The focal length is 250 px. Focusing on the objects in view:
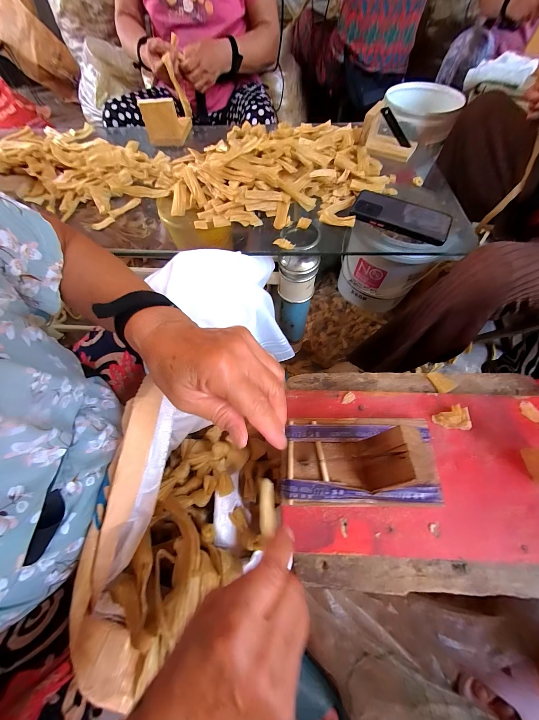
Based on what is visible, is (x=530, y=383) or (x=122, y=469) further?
(x=530, y=383)

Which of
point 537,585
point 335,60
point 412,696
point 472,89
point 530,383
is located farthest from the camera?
point 335,60

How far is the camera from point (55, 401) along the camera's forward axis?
0.262 m

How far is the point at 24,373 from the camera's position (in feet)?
0.725

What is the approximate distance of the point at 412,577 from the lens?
0.242 meters

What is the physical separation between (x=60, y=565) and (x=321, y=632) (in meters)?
0.466

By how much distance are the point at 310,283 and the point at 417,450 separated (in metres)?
0.396

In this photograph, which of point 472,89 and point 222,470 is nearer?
point 222,470

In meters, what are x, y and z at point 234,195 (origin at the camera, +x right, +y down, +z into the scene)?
(-0.062, -0.290, 0.441)

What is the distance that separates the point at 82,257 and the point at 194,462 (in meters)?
0.274

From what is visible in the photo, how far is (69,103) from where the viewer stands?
4.925 ft

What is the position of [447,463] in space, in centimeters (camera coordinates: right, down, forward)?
(19.9, 11.5, 27.8)

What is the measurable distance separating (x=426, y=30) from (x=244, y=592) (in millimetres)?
2195

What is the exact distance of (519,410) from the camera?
301 millimetres

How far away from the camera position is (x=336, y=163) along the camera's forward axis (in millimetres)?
479

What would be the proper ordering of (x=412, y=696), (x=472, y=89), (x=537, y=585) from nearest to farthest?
(x=537, y=585) < (x=412, y=696) < (x=472, y=89)

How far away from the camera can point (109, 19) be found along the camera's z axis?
3.530ft

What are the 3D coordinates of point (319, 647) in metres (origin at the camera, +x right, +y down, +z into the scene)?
(0.091, 0.524, 0.455)

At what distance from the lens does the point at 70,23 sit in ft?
3.513

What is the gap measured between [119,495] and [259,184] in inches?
20.48

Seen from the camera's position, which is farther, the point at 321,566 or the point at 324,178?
the point at 324,178

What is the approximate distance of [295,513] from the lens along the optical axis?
258 mm

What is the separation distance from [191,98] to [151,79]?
17.8 centimetres
